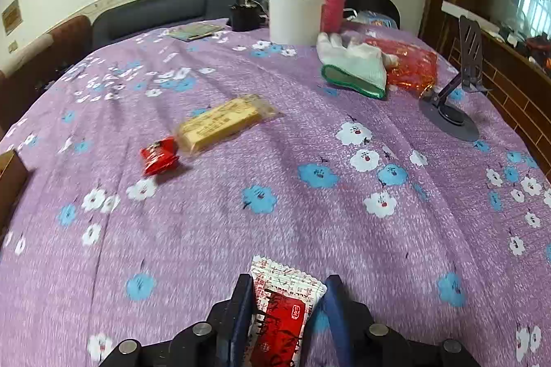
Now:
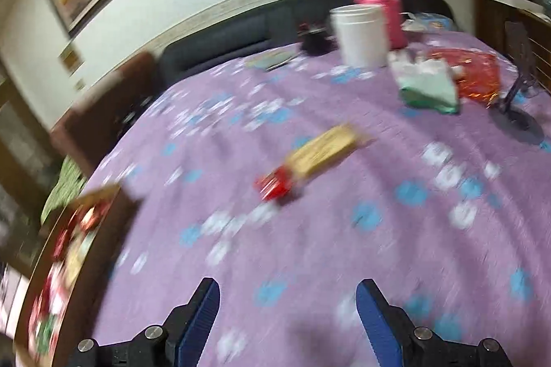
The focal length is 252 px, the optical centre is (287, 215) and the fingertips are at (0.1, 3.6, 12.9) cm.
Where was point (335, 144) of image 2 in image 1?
[235, 115]
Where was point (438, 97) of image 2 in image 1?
[364, 79]
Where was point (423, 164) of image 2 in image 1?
[336, 144]
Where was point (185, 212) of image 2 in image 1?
[68, 187]
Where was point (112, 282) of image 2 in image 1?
out of view
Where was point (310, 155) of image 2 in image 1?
[204, 126]
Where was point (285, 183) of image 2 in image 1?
[169, 156]
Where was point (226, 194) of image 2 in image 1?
[110, 167]
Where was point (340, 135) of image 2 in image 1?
[242, 106]
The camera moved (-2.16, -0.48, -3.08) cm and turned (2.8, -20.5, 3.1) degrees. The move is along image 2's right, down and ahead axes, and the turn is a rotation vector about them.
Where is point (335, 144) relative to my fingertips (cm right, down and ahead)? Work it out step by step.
In image 1: (235, 115)
Lens distortion: too large to triangulate
Depth ≈ 23.6 cm
Right of the camera ≈ 4.7 cm
Down from the camera ≈ -7.0 cm
Offset = (right, down, depth) - fingertips = (4.7, -7.0, 23.6) - (0.1, 3.6, 12.9) = (4.6, -10.6, 10.7) cm
Between the fingers? no
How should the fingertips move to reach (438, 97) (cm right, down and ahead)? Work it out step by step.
In image 1: (364, 79)
Lens distortion: too large to triangulate
Depth ≈ 22.7 cm
Right of the camera ≈ 17.4 cm
Down from the camera ≈ -13.5 cm
Offset = (right, down, depth) - fingertips = (17.4, -13.5, 22.7) - (0.1, 3.6, 12.9) = (17.3, -17.1, 9.8) cm
Between the fingers? no
